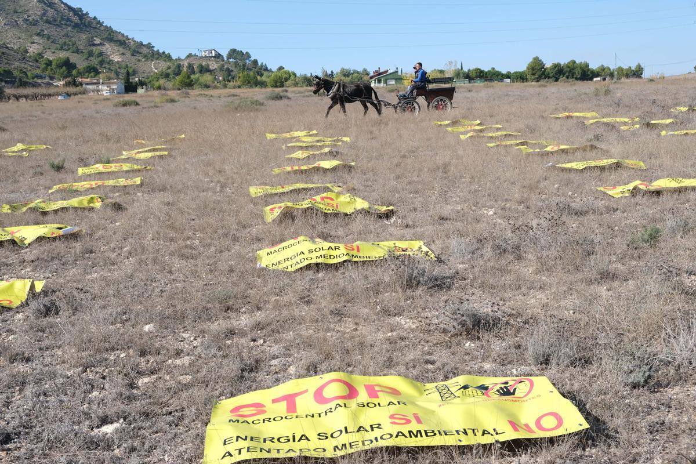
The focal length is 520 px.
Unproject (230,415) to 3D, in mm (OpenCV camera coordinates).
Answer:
(-650, 1015, 2879)

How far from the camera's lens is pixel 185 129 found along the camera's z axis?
59.2 ft

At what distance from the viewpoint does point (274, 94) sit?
3784cm

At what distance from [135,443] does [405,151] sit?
10.1 m

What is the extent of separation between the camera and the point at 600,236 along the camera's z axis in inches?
222

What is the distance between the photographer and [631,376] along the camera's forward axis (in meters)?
3.05

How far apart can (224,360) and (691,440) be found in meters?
2.72

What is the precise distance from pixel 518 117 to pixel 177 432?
16.8m

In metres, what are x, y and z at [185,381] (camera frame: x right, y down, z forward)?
(-1.05, 0.97, 3.37)

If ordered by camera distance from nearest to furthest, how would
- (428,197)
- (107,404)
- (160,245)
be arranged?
(107,404)
(160,245)
(428,197)

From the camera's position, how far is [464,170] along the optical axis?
9516 mm

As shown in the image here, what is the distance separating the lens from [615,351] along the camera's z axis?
10.9 ft

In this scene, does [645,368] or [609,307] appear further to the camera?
[609,307]

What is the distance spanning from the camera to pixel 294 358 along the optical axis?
3.62m

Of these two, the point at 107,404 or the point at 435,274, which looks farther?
the point at 435,274

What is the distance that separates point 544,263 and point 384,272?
153cm

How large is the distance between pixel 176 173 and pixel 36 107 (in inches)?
1211

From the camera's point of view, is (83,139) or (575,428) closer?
(575,428)

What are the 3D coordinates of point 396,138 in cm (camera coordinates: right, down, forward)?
(129, -250, 1388)

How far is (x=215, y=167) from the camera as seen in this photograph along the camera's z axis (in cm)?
1089

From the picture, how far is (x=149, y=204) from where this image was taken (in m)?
8.02

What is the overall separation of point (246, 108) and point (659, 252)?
77.4 feet

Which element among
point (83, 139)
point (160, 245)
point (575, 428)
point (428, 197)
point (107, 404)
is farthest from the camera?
point (83, 139)
